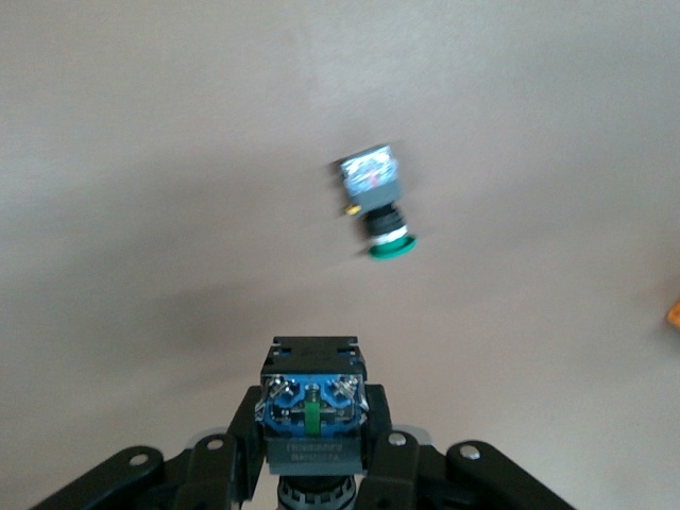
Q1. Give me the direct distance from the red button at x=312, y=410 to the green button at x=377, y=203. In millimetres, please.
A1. 181 millimetres

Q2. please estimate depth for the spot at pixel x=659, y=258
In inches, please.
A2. 14.4 inches

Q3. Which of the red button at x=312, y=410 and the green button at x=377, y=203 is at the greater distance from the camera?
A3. the green button

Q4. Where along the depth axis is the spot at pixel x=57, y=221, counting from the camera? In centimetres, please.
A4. 28.9 centimetres

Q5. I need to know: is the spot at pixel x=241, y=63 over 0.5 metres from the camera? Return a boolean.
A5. false

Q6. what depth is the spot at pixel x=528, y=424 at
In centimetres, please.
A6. 40.7 centimetres

